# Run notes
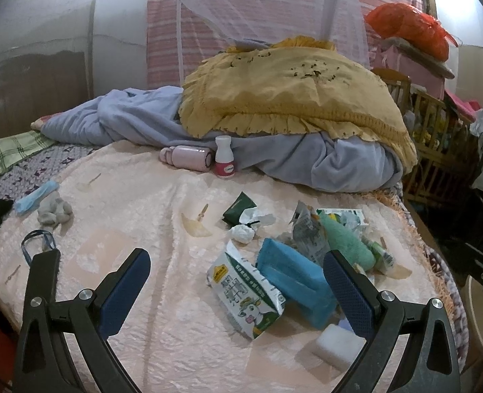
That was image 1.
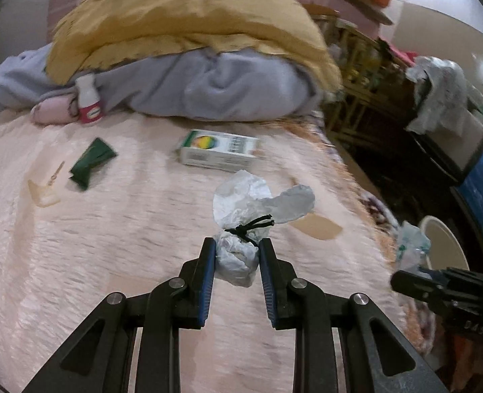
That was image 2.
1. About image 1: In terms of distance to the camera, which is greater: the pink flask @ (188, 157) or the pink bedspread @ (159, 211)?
My answer is the pink flask.
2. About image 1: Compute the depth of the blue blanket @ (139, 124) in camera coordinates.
The camera is 607 millimetres from the blue blanket @ (139, 124).
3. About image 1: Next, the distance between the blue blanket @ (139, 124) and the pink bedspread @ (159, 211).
About 380 millimetres, straight-line.
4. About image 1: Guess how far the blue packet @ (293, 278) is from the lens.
The depth is 228 millimetres.
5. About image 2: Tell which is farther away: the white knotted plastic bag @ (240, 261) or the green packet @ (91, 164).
The green packet is the more distant one.
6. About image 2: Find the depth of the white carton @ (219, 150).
Close to 278 millimetres.
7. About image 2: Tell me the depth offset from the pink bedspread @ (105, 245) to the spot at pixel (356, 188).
My estimate is 113 millimetres.
